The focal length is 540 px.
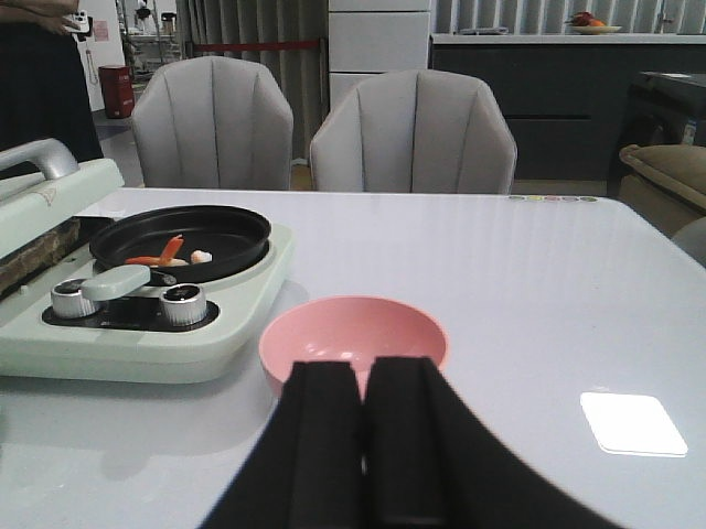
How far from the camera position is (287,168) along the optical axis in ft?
5.63

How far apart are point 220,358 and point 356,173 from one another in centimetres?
97.3

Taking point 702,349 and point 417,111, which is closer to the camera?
point 702,349

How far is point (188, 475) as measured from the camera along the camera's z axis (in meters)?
0.35

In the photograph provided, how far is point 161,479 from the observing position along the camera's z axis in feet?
1.12

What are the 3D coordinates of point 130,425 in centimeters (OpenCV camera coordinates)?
(-15.5, 12.3, 38.6)

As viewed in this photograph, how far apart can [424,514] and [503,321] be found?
468 mm

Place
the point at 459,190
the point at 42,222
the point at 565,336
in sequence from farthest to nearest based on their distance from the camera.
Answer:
1. the point at 459,190
2. the point at 565,336
3. the point at 42,222

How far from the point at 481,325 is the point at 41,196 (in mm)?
402

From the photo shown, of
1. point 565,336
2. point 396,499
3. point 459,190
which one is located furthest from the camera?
point 459,190

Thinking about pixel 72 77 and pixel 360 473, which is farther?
pixel 72 77

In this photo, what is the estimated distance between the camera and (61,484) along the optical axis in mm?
336

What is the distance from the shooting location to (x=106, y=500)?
0.33 meters

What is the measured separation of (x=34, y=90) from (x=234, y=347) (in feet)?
6.89

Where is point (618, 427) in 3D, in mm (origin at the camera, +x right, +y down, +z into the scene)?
(188, 123, 384)

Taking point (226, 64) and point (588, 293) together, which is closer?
point (588, 293)

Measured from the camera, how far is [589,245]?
692 millimetres

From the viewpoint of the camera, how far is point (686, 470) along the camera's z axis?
0.35 meters

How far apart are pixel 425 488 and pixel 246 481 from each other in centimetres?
2.5

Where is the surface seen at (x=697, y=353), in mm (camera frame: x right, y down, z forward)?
(298, 87, 469)

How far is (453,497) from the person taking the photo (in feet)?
0.24

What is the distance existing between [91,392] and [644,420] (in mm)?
409

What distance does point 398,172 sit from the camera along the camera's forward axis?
1.34 metres
